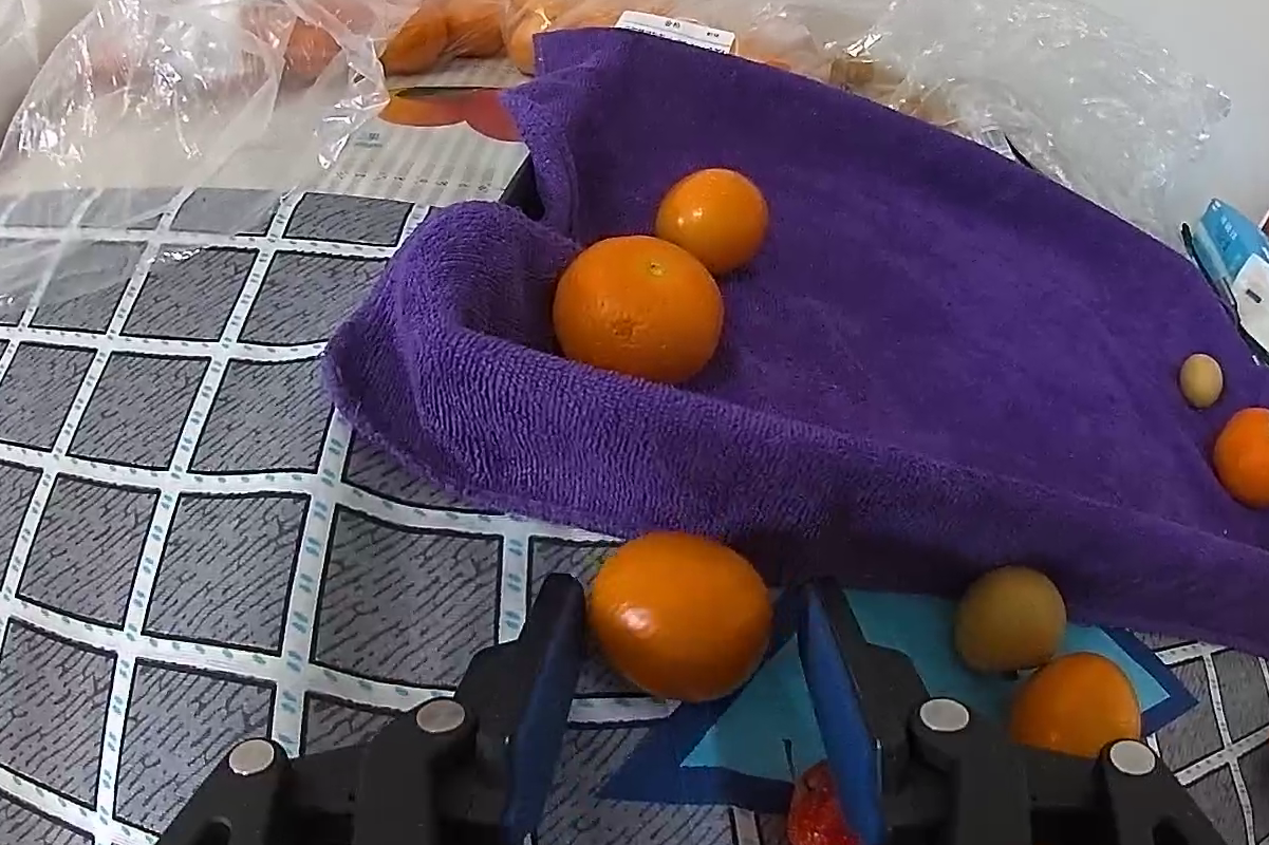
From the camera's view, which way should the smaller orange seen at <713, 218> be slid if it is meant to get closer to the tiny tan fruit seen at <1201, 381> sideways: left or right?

Right

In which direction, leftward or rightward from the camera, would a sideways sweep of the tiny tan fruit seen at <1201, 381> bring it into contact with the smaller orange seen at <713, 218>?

Leftward

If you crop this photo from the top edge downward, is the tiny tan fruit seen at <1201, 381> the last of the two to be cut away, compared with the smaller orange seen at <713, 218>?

Yes

